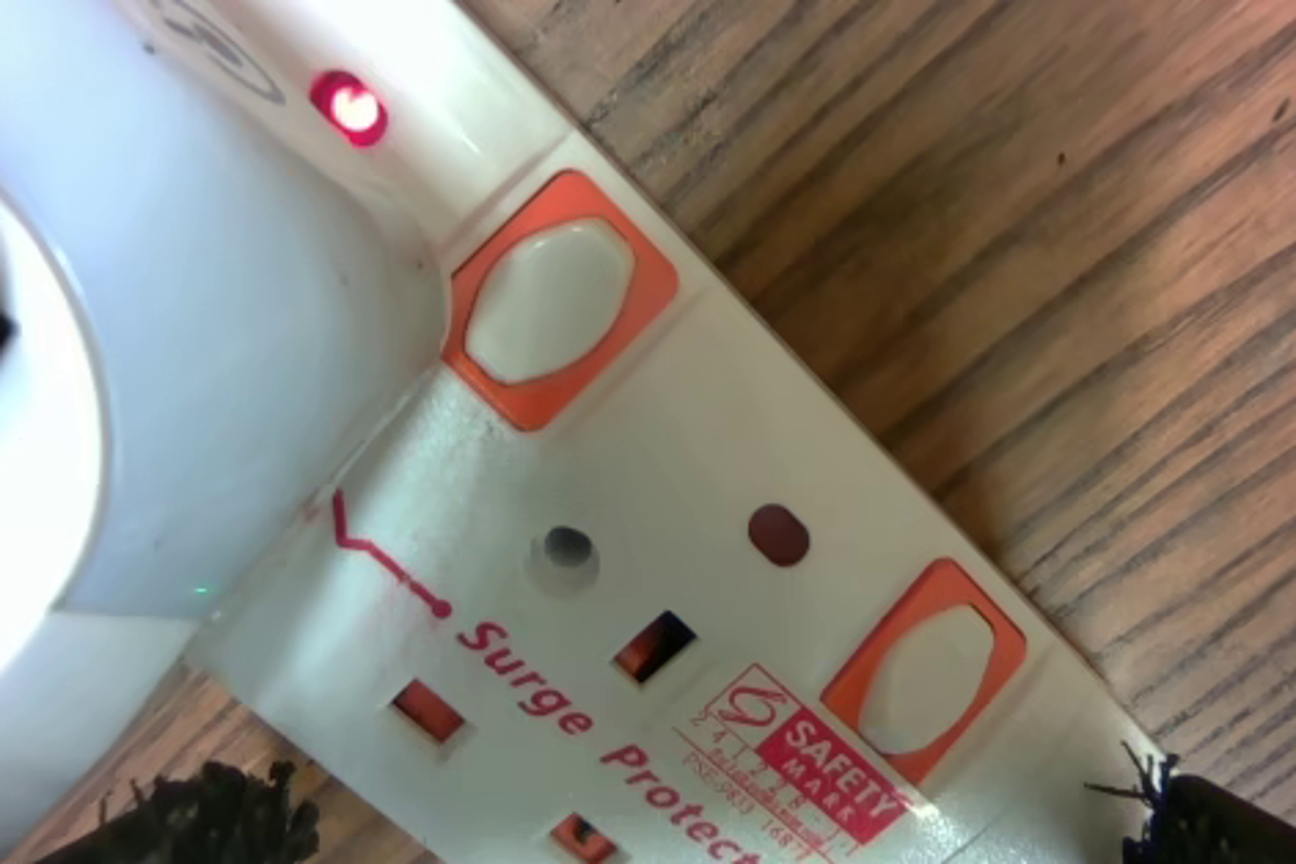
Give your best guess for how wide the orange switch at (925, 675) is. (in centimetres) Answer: About 2 cm.
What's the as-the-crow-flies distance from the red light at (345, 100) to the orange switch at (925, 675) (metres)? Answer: About 0.08 m apart.
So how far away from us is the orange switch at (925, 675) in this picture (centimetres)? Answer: I'd estimate 9 cm.
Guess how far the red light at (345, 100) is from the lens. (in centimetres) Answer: It's 8 cm away.
